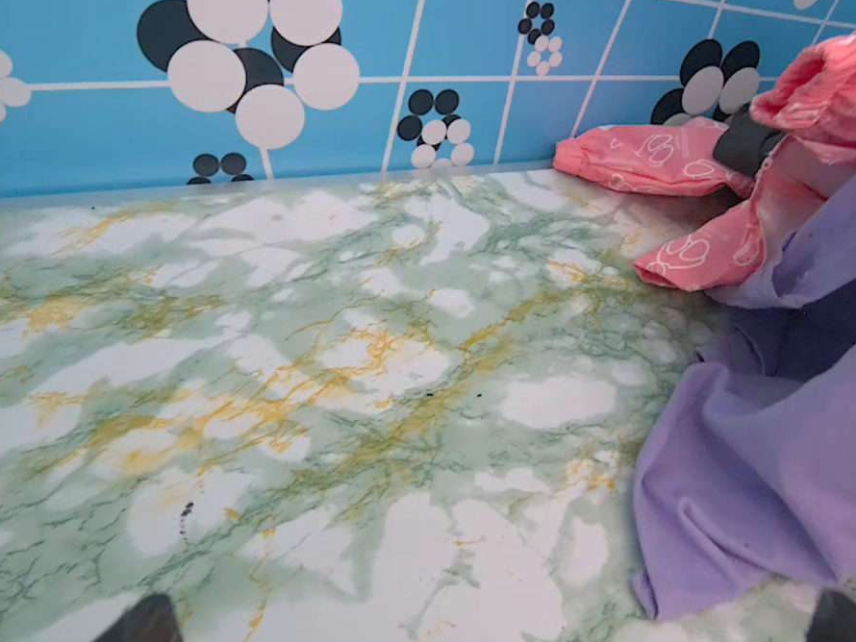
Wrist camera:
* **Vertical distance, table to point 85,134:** 0.03 m
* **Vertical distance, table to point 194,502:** 0.00 m
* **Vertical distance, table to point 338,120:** 0.03 m
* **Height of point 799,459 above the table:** 0.09 m
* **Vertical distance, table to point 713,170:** 0.07 m
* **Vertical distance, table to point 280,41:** 0.10 m
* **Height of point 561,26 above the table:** 0.11 m
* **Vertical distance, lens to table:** 0.33 m
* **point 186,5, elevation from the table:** 0.12 m
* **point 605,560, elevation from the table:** 0.00 m
